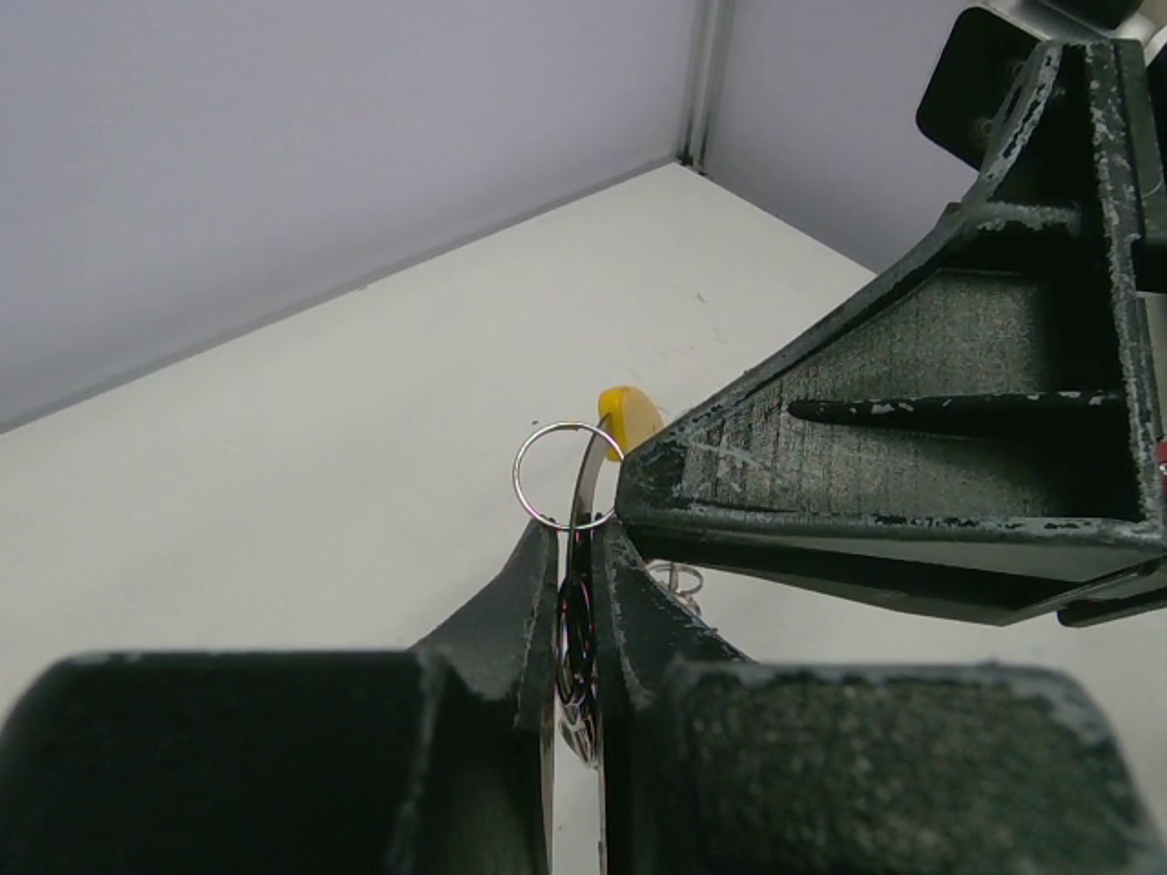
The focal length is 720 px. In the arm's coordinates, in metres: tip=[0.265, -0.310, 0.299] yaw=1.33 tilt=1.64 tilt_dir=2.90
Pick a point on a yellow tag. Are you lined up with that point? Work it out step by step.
Yellow tag: at (633, 414)
Spot straight below the gripper: (559, 871)
Error right in the image ≈ 0.011 m
Error up in the image ≈ 0.034 m
Image right, in the arm's axes = (cos(yaw), sin(yaw)) = (cos(1.33), sin(1.33)) = (0.238, 0.971)
Image up, in the arm's axes = (-sin(yaw), cos(yaw)) = (-0.971, 0.238)
Move = error right × image right + error up × image up = 0.011 × (0.238, 0.971) + 0.034 × (-0.971, 0.238) = (-0.030, 0.019) m
Target = tip + move = (0.265, -0.310) + (-0.030, 0.019) = (0.235, -0.291) m
Length of the move = √((-0.030)² + 0.019²) = 0.036 m
Lined up (within 0.02 m)? 0.036 ≥ 0.02, so no
